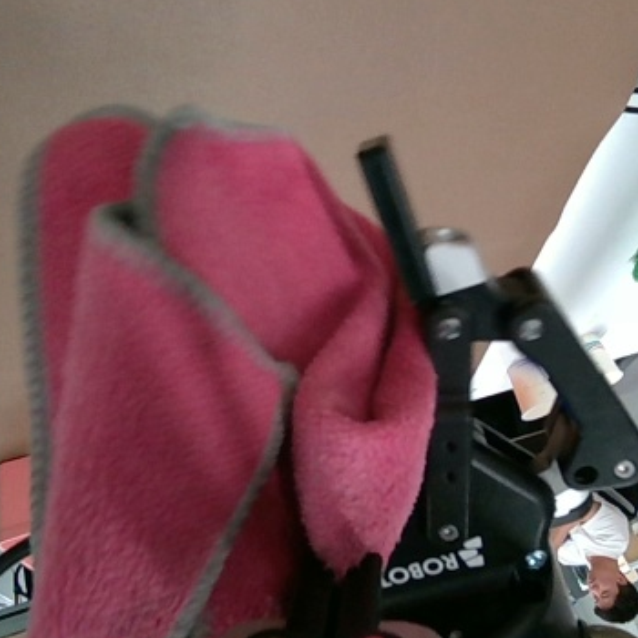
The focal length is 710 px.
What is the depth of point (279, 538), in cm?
15.3
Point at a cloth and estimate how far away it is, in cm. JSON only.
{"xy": [232, 372], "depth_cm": 15.2}
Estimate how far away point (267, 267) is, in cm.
16.7
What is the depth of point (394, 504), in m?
0.15
